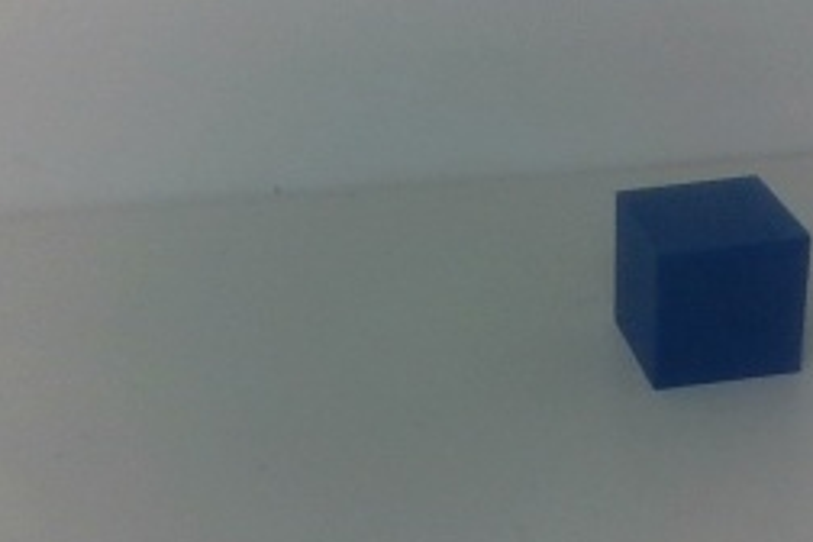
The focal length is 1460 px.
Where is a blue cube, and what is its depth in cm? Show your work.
Pixel: (711, 240)
Edges: (712, 182), (712, 382)
Size in the image = 382 - 182 = 200 px
Real size: about 6.7 cm
Distance = focal length * real size / size in the image = 1460 * 6.7 / 200 = 48.9 cm
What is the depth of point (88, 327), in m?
0.535
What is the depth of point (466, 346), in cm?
50.6
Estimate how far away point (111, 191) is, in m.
0.622
